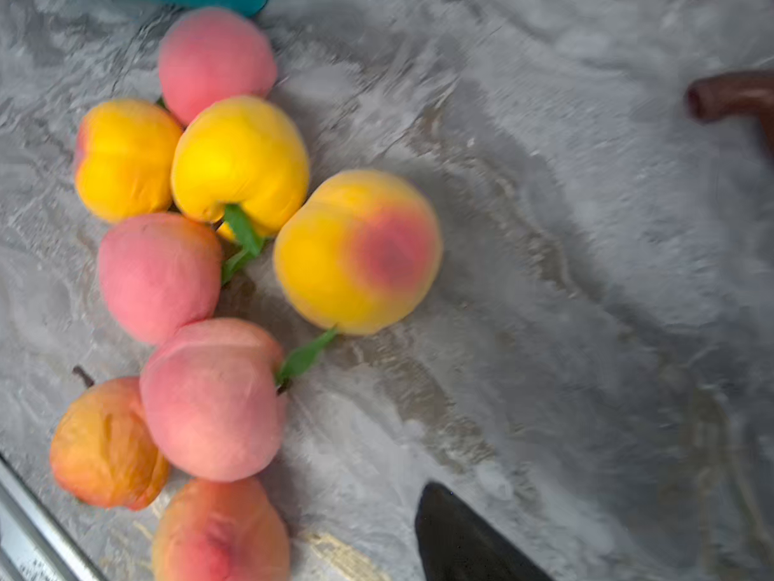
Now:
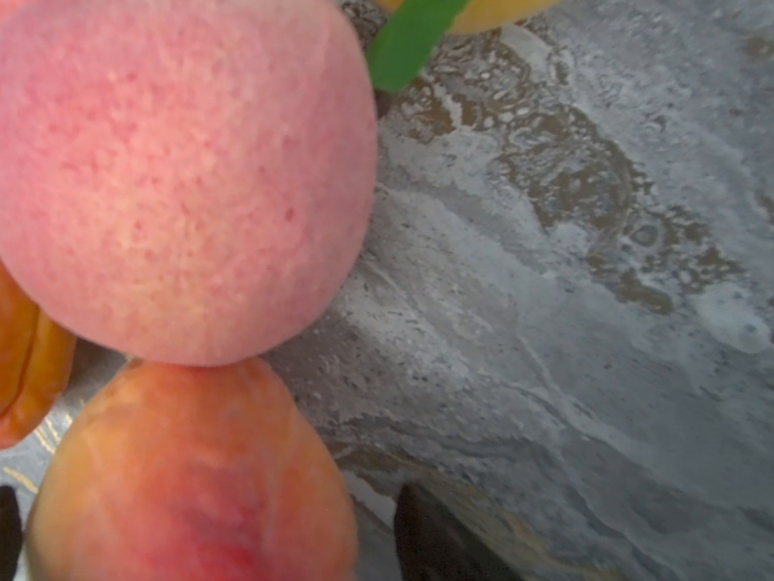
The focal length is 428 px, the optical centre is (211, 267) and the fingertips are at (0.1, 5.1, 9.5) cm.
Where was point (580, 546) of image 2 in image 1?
out of view
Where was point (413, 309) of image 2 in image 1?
[338, 457]
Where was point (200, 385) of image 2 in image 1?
[219, 489]
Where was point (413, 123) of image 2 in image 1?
[339, 358]
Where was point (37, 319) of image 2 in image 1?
[158, 450]
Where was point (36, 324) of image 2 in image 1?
[157, 452]
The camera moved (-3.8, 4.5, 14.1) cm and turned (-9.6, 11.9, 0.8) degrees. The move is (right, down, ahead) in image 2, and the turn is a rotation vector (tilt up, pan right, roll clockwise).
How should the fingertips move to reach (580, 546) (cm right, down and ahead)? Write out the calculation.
Same point in image 1: out of view, so can't triangulate
Depth ≈ 10.9 cm
Right of the camera ≈ 9.4 cm
Down from the camera ≈ 6.7 cm
Offset = (right, down, depth) − fingertips = (9.4, 6.7, 10.9) − (0.1, 5.1, 9.5) = (9.3, 1.6, 1.4) cm
If I closed now, would that point be between the fingertips? no
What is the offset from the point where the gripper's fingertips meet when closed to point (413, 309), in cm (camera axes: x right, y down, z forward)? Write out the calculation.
Same point in image 1: (338, 457)
Lens distortion: small
With the camera's turn undone = (338, 457) rotated by (9.6, -11.9, -0.8) degrees = (243, 370)
Disparity in x = 243 − 413 = -170 px
Pixels from centre = 243 − 211 = 32 px
Depth = (focal length × move right − pixels from centre × move ahead) ÷ disparity = (428 × (-3.8) − 32 × 14.1) ÷ (-170) = (-1626.4 − 451.2) ÷ (-170) = -2077.6 ÷ (-170) = 12.2 cm
Right of the camera = (x − centre x) × depth ÷ focal length = (413 − 211) × 12.2 ÷ 428 = 5.8 cm
Down from the camera = (y − centre y) × depth ÷ focal length = (309 − 267) × 12.2 ÷ 428 = 1.2 cm
Offset = (right, down, depth) − fingertips = (5.8, 1.2, 12.2) − (0.1, 5.1, 9.5) = (5.7, -3.9, 2.7) cm
If I closed now, would that point be between the fingertips? no
